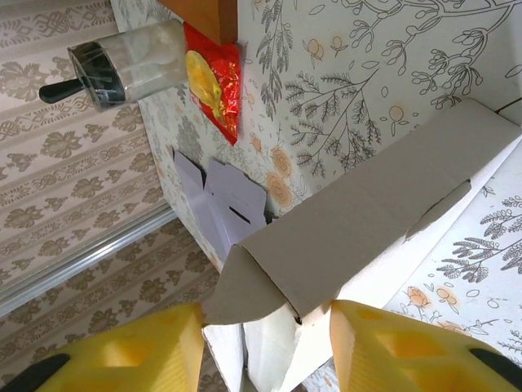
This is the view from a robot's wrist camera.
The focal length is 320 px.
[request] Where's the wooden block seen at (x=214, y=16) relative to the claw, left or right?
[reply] Left
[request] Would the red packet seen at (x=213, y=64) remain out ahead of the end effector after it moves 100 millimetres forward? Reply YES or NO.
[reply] YES
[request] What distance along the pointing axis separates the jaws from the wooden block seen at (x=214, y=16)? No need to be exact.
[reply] 21 centimetres
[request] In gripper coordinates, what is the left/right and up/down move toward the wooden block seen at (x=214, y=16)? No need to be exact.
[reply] 4 centimetres to the left, 9 centimetres up
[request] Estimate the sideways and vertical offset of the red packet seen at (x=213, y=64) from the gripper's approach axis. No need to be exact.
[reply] 4 centimetres to the left, 6 centimetres up
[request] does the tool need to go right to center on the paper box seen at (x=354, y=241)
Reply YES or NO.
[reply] YES
